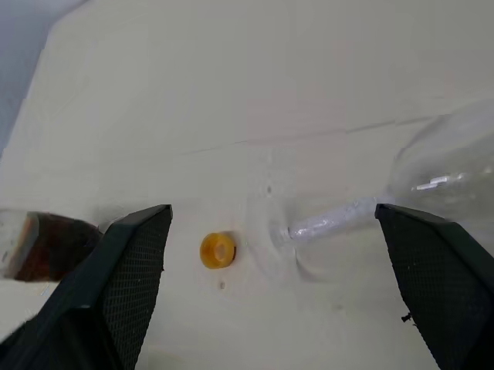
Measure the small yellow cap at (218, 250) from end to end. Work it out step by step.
Physical span: about 2.9 cm
Endpoints: (218, 233), (218, 268)
Apparent span = 268 - 233 = 35 px
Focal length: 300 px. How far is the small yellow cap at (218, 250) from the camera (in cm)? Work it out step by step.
Distance from the camera = focal length * physical span / apparent span = 300 * 2.9 / 35 = 24.9 cm
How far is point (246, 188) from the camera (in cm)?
27.4
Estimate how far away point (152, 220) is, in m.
0.08
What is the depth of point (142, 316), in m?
0.07
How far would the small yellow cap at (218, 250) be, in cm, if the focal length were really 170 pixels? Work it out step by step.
Distance from the camera = focal length * physical span / apparent span = 170 * 2.9 / 35 = 14.1 cm
